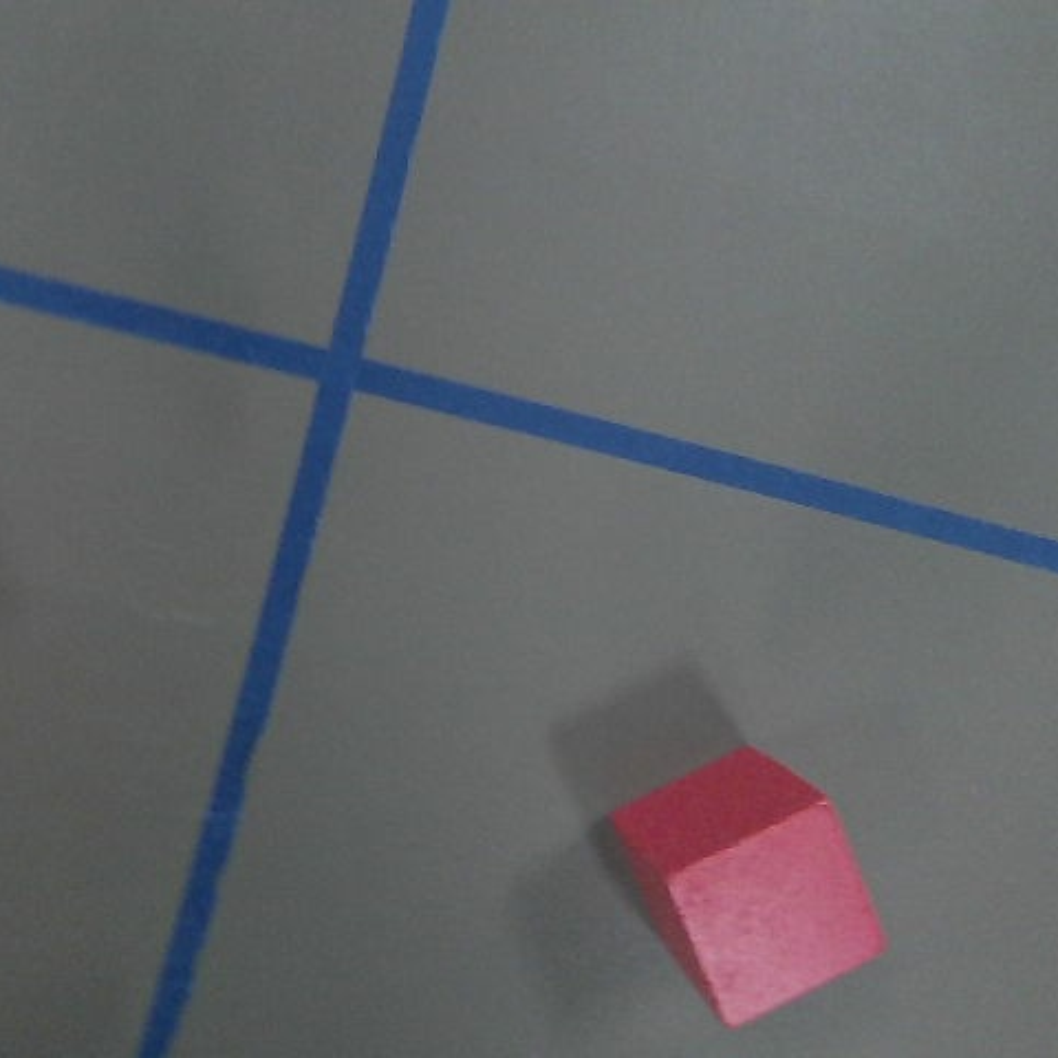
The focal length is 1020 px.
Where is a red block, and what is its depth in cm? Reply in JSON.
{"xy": [739, 849], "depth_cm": 26.2}
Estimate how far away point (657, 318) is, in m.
0.299
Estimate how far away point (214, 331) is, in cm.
28.1
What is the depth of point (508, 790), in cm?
30.7
